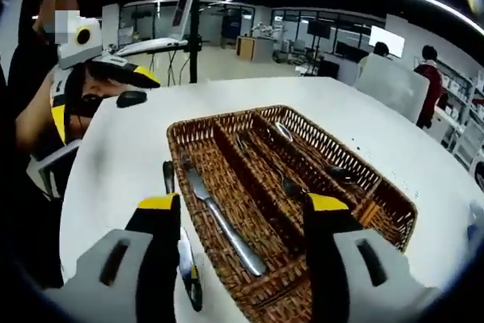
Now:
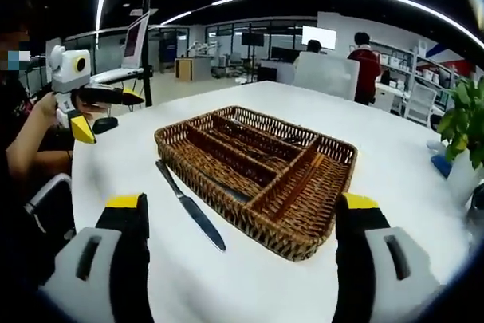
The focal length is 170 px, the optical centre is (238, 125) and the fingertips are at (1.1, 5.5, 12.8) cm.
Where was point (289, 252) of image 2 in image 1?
out of view
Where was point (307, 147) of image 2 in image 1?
[365, 197]
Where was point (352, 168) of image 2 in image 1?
[408, 240]
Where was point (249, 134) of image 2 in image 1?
[294, 154]
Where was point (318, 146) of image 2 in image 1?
[376, 192]
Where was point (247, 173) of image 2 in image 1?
[271, 219]
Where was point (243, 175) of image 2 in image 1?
[266, 219]
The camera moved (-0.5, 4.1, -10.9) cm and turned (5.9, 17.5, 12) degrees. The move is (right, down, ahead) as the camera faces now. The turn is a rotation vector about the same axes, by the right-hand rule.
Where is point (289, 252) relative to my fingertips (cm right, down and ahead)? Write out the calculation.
Same point in image 1: out of view, so can't triangulate
Estimated depth: about 14.1 cm
Right of the camera: about 5.7 cm
Down from the camera: about 14.0 cm
Offset = (right, down, depth) - fingertips = (5.7, 14.0, 14.1) - (1.1, 5.5, 12.8) = (4.6, 8.5, 1.3) cm
Would the fingertips close on that exact spot? no
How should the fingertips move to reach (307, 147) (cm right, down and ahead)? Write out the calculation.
Same point in image 1: (365, 197)
Lens distortion: too large to triangulate
Estimated depth: about 29.1 cm
Right of the camera: about 12.7 cm
Down from the camera: about 3.9 cm
Offset = (right, down, depth) - fingertips = (12.7, 3.9, 29.1) - (1.1, 5.5, 12.8) = (11.6, -1.6, 16.3) cm
Would the fingertips close on that exact spot? no
